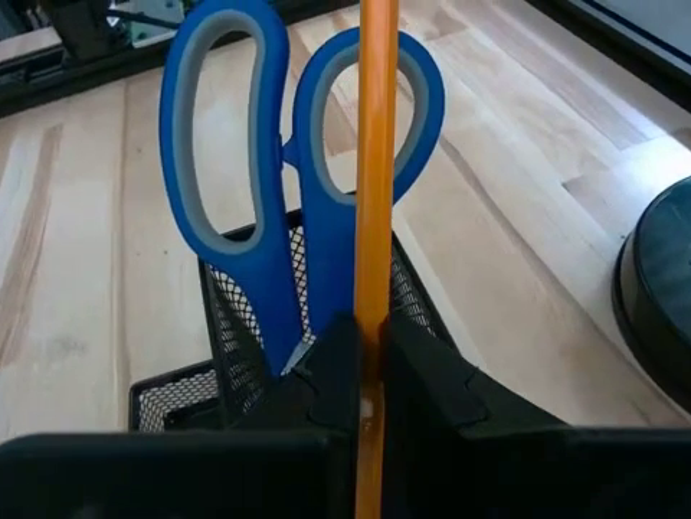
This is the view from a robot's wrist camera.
If you measured from the camera, would the surface at [66, 364] or the surface at [261, 191] be closer? Reply in plain English. The surface at [261, 191] is closest.
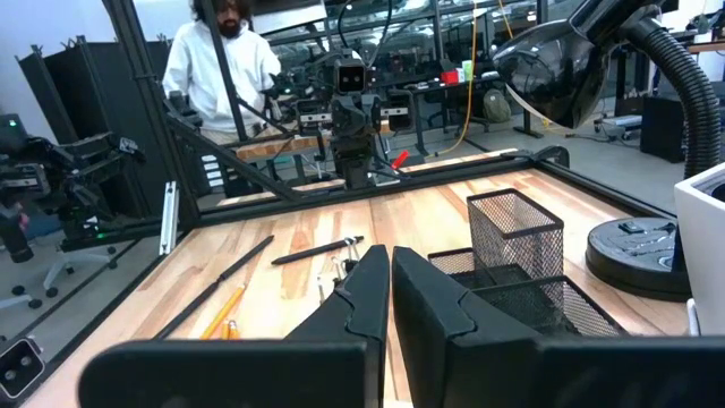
If you measured from the camera, would the surface at [382, 104] or the surface at [188, 127] be closer? Reply in plain English. The surface at [382, 104] is closest.
